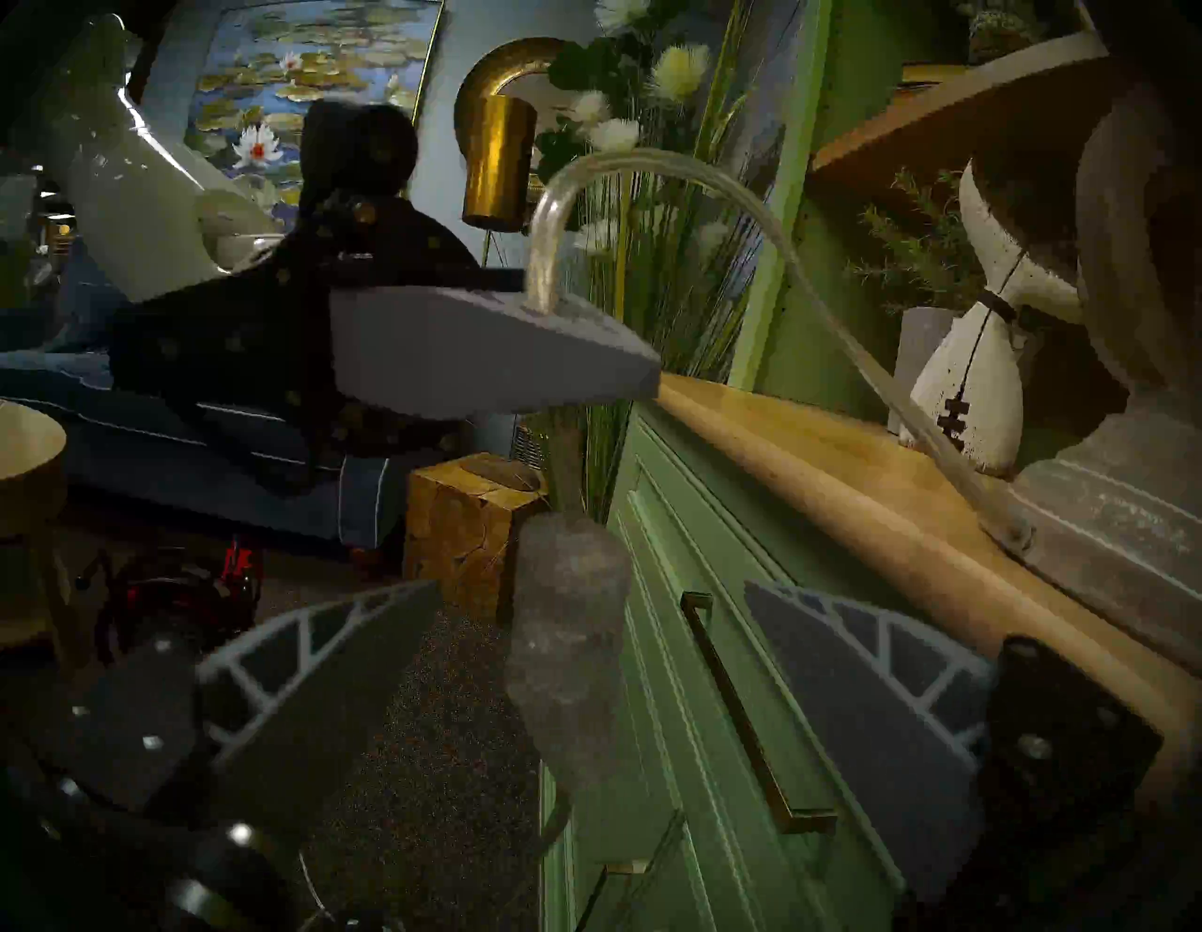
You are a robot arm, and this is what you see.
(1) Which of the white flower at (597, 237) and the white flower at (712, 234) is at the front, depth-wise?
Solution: the white flower at (712, 234)
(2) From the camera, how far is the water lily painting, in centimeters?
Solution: 162.0 cm
